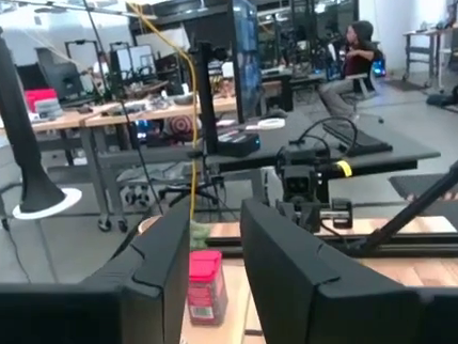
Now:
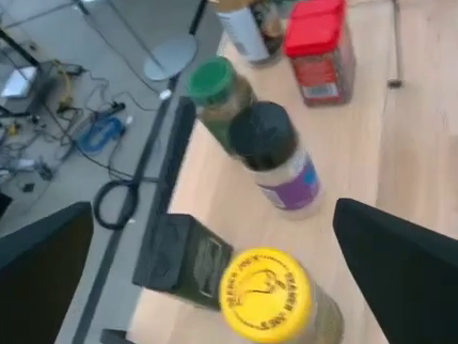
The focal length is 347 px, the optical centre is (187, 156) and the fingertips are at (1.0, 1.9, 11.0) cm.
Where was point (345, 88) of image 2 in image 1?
[218, 313]
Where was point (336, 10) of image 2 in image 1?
[215, 260]
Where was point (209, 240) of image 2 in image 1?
out of view
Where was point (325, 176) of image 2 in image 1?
out of view
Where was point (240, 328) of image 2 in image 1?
out of view
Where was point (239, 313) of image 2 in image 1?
out of view
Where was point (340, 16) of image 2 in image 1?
[217, 264]
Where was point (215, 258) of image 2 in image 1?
out of view
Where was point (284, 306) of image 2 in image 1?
out of view
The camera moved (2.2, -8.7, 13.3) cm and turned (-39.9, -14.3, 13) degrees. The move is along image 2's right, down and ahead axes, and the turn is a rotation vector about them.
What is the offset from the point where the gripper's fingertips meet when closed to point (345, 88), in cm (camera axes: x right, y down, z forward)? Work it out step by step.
In image 1: (218, 313)
Lens distortion: small
Without the rotation = (218, 313) rotated by (39.9, 14.3, -13) degrees = (316, 40)
Parallax in y = 40 - 88 = -48 px
Pixels from centre = 40 - 156 = -116 px
Depth = (focal length * move down - pixels from centre * move ahead) / parallax = (347 * (-8.7) - (-116) * 13.3) / (-48) = (-3018.9 - (-1542.8)) / (-48) = -1476.1 / (-48) = 30.8 cm
Right of the camera = (x - centre x) * depth / focal length = (345 - 187) * 30.8 / 347 = 14.0 cm
Down from the camera = (y - centre y) * depth / focal length = (88 - 156) * 30.8 / 347 = -6.0 cm
From the fingertips = (right, down, depth) - fingertips = (14.0, -6.0, 30.8) - (1.0, 1.9, 11.0) = (13.0, -7.9, 19.8) cm
Between the fingers? no
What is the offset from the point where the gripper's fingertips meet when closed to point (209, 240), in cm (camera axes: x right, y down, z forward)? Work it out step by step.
In image 1: out of view, so can't triangulate
Depth by eye ~ 27.6 cm
Right of the camera = (x - centre x) * depth / focal length = (209 - 187) * 27.6 / 347 = 1.7 cm
Down from the camera = (y - centre y) * depth / focal length = (240 - 156) * 27.6 / 347 = 6.7 cm
From the fingertips = (right, down, depth) - fingertips = (1.7, 6.7, 27.6) - (1.0, 1.9, 11.0) = (0.7, 4.8, 16.6) cm
Between the fingers? no
